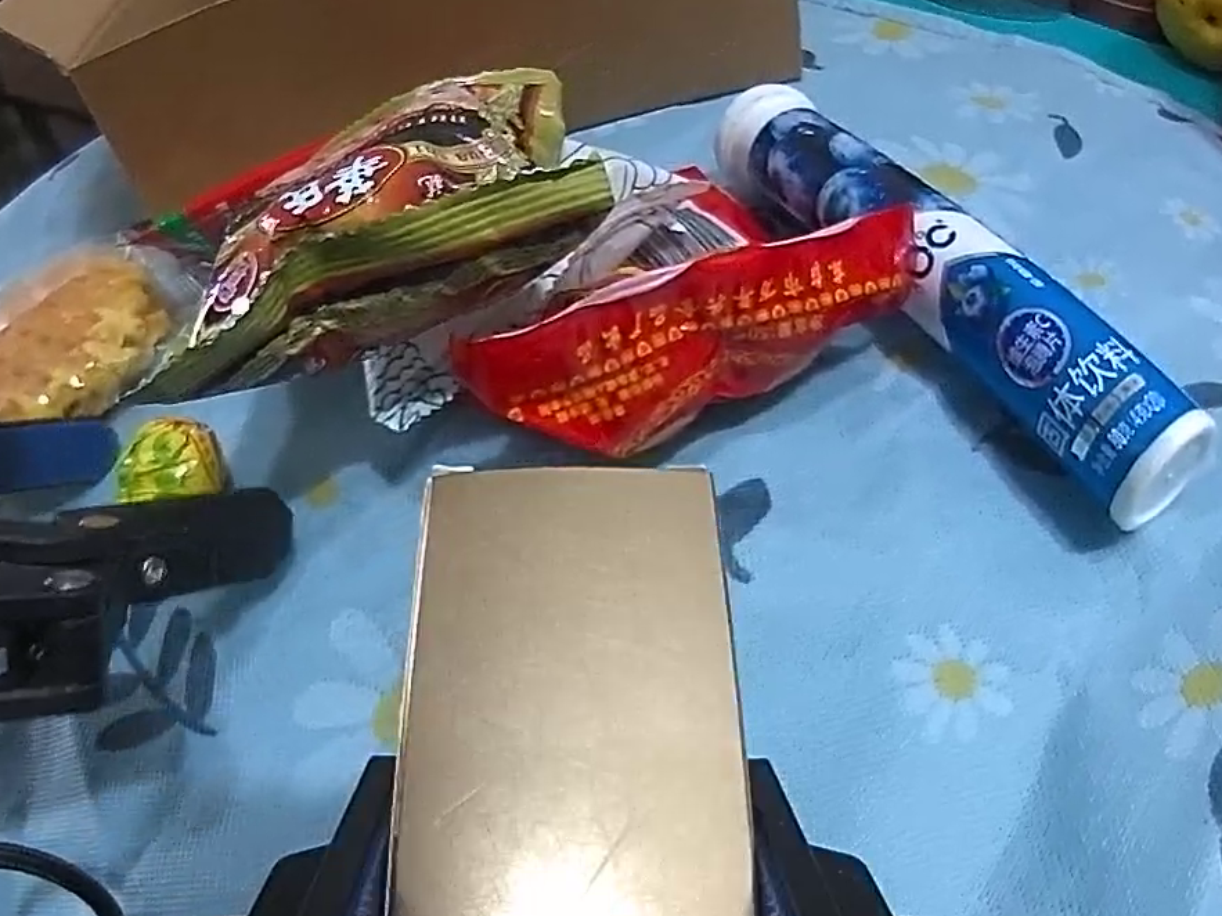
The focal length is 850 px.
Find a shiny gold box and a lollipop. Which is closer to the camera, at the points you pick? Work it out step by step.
Shiny gold box: pixel (576, 800), depth ≈ 9.8 cm
Lollipop: pixel (170, 458), depth ≈ 17.6 cm
Compare the depths: 9.8 < 17.6
Closer to the camera: shiny gold box
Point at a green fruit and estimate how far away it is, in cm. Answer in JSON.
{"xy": [1206, 8], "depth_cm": 22.3}
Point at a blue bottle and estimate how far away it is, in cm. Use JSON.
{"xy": [1005, 313], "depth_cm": 14.5}
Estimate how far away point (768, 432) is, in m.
0.173
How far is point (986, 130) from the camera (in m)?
0.225
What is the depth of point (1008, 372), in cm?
14.6
